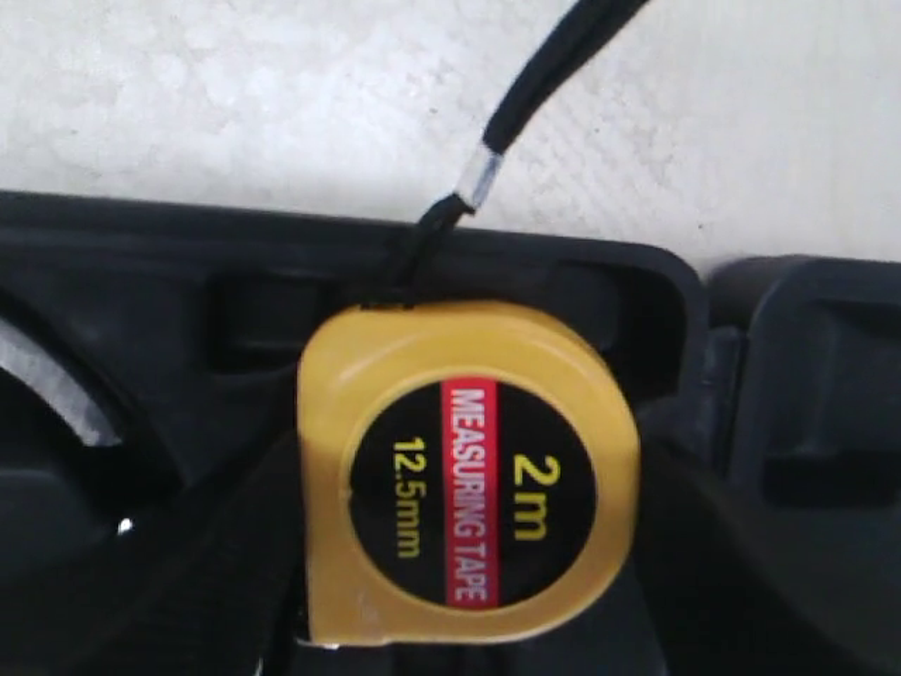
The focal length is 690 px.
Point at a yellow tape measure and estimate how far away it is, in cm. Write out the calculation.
Location: (472, 472)
Edge pixels: (461, 304), (479, 641)
Size in the image = sqrt((479 - 461)^2 + (641 - 304)^2) = 337 px
Actual size ≈ 5.8 cm
Distance = focal length * actual size / size in the image = 690 * 5.8 / 337 = 11.9 cm
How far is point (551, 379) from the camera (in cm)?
11.1
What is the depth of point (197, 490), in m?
0.092
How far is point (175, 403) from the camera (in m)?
0.120
